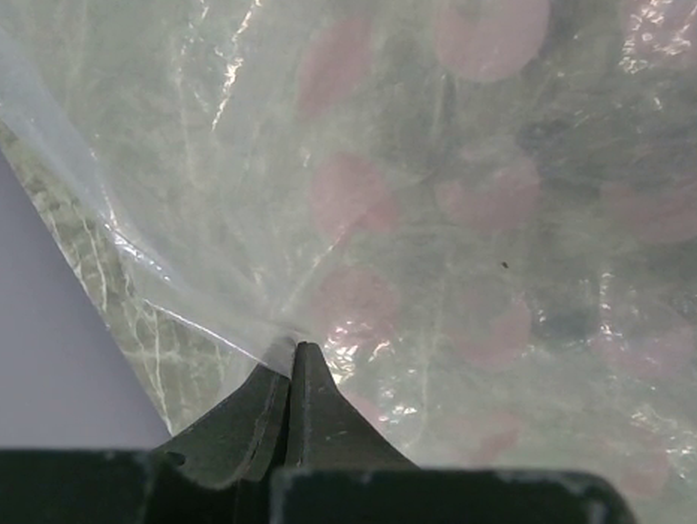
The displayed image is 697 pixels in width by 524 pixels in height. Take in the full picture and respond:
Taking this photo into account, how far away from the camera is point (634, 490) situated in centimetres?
22.1

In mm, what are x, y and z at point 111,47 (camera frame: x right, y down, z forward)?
(-91, -83, 223)

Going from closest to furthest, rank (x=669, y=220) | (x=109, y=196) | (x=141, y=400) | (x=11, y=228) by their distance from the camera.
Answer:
(x=669, y=220), (x=109, y=196), (x=11, y=228), (x=141, y=400)

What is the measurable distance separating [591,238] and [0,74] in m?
0.253

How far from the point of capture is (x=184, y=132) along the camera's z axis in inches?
8.99

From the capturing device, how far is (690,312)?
7.10 inches

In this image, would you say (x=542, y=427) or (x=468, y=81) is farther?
(x=542, y=427)

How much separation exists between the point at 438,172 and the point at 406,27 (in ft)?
0.149

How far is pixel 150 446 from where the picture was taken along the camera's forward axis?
0.366 meters

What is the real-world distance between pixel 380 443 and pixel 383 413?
0.586 ft

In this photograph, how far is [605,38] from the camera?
15.6 cm

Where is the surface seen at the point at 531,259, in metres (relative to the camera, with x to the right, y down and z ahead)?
(0.060, -0.001, 0.194)

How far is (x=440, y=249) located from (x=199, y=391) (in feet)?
0.555

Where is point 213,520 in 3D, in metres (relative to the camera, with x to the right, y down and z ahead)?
(-0.011, 0.020, 0.045)

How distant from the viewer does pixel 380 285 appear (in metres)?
0.224

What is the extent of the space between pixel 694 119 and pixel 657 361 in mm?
79

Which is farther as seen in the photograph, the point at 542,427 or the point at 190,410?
the point at 190,410

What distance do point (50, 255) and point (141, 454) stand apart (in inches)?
12.41

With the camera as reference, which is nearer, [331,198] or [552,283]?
[552,283]

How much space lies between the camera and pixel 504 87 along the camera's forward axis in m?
0.172

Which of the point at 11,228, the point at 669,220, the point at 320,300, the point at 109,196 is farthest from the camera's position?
the point at 11,228

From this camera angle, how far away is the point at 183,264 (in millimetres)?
259

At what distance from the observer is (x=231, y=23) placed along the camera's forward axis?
0.198 meters
